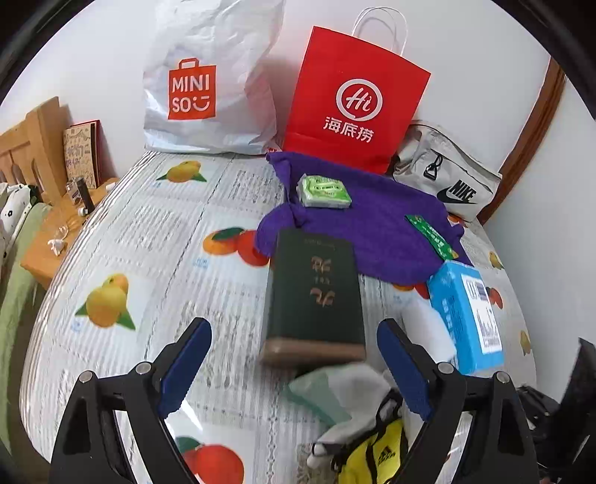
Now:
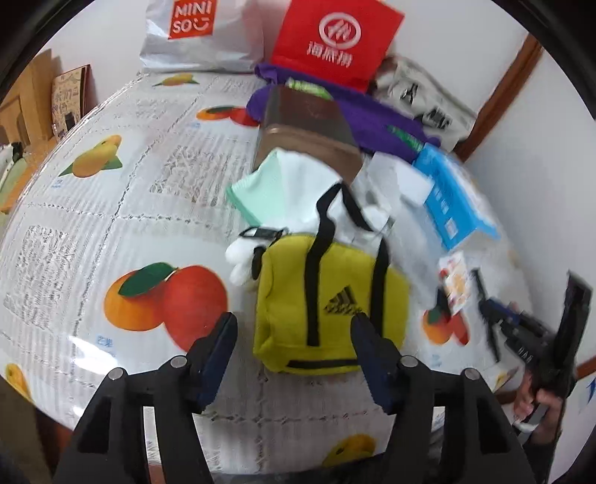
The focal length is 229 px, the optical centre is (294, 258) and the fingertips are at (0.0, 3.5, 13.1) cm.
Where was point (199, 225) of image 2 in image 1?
[216, 411]
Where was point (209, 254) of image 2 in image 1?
[229, 437]
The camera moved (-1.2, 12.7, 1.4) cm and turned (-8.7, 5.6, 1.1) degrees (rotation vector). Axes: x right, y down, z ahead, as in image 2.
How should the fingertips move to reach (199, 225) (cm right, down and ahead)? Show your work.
Same point in image 1: (216, 411)
Lens distortion: too large to triangulate
Estimated depth ≈ 15.1 cm
Right of the camera ≈ -6.7 cm
Down from the camera ≈ -2.4 cm
Offset = (right, down, depth) - fingertips = (-6.7, -2.4, 15.1) - (0.0, 3.5, 13.1) = (-6.7, -5.9, 2.0) cm
Between the fingers? no
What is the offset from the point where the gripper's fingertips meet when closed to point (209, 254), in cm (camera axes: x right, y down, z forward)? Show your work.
Same point in image 1: (229, 437)
Lens distortion: too large to triangulate
Estimated depth ≈ 14.3 cm
Right of the camera ≈ -5.5 cm
Down from the camera ≈ -0.2 cm
Offset = (right, down, depth) - fingertips = (-5.5, -0.2, 14.3) - (0.0, 3.5, 13.1) = (-5.5, -3.7, 1.2) cm
Between the fingers? no
